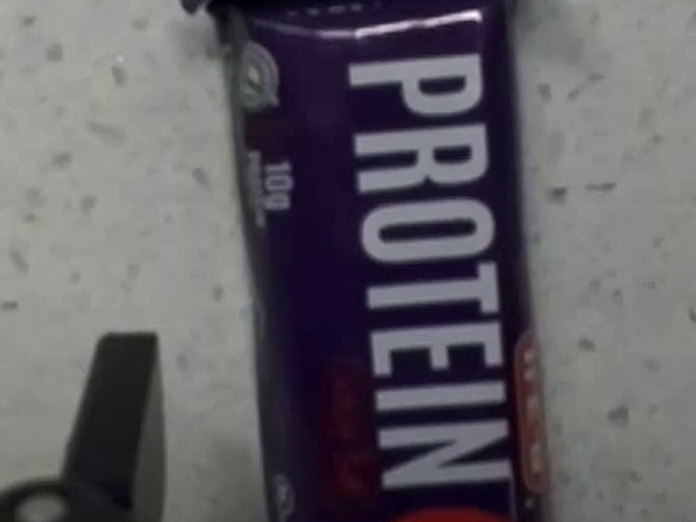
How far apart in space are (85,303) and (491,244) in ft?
0.20

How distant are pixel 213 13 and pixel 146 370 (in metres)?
0.05

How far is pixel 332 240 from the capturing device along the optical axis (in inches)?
6.57

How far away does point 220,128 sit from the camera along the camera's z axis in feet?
0.59

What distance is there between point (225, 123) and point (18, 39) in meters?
0.03

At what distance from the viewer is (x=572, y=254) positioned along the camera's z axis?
18.5 centimetres

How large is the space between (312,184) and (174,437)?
0.05 meters

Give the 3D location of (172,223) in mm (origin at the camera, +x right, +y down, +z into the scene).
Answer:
(-25, -5, 183)

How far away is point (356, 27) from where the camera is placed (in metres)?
0.16

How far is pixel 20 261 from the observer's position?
18.3cm

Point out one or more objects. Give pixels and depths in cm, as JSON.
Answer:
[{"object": "packet", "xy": [384, 317], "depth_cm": 16.8}]

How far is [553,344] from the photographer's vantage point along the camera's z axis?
186 millimetres

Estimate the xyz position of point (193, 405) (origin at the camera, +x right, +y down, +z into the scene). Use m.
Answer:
(-0.023, 0.021, 0.186)

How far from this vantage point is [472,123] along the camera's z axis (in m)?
0.17

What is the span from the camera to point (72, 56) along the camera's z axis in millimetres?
180
